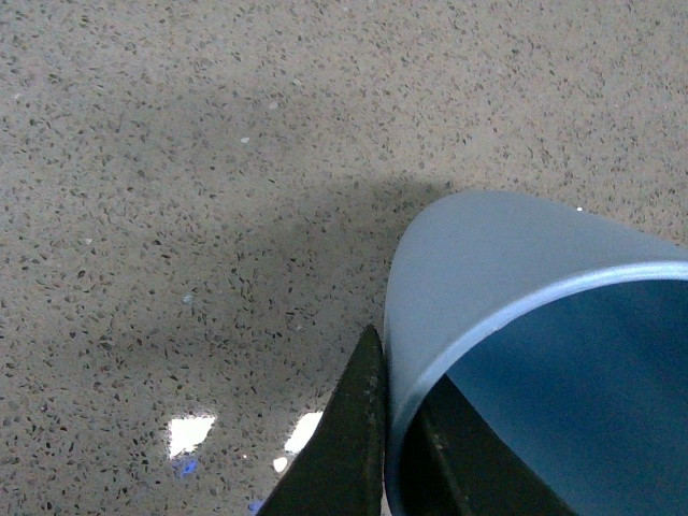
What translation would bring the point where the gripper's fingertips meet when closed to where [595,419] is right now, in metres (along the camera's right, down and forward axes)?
(0.062, 0.026, 0.021)

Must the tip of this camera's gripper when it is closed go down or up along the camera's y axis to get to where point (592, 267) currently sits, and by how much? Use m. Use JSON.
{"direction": "up", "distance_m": 0.018}

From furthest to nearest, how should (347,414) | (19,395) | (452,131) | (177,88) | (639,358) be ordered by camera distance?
(452,131), (177,88), (19,395), (639,358), (347,414)

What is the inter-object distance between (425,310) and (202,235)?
11.5 cm

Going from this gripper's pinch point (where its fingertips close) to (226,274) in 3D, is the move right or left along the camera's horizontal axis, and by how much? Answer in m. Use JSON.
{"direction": "left", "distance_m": 0.057}

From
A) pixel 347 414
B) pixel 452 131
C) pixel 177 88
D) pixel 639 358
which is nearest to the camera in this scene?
pixel 347 414

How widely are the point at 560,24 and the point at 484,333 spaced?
8.53 inches

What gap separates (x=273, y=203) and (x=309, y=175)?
0.76 inches

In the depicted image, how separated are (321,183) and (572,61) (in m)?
0.144

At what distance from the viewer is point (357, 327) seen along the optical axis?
0.586 ft

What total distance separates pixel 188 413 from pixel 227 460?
0.92 inches

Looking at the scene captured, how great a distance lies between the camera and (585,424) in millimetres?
124

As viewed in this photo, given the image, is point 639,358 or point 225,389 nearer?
point 639,358

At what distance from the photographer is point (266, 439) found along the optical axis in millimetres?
167

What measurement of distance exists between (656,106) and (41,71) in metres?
0.285

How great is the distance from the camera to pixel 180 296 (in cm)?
16.7

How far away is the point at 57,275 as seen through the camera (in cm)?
15.9

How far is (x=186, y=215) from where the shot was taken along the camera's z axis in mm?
171

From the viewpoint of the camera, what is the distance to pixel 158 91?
0.174 metres

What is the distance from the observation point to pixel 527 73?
207 mm

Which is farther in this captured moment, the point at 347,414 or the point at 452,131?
the point at 452,131

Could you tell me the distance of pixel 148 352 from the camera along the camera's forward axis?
0.533 ft

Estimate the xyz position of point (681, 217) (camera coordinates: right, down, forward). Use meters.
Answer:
(0.170, -0.024, 0.214)

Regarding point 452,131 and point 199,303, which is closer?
point 199,303

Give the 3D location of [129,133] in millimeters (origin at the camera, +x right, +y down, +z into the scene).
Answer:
(-86, -52, 170)

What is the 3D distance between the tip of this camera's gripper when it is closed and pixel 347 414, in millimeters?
33

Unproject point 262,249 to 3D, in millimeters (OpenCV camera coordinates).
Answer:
(-33, -6, 175)
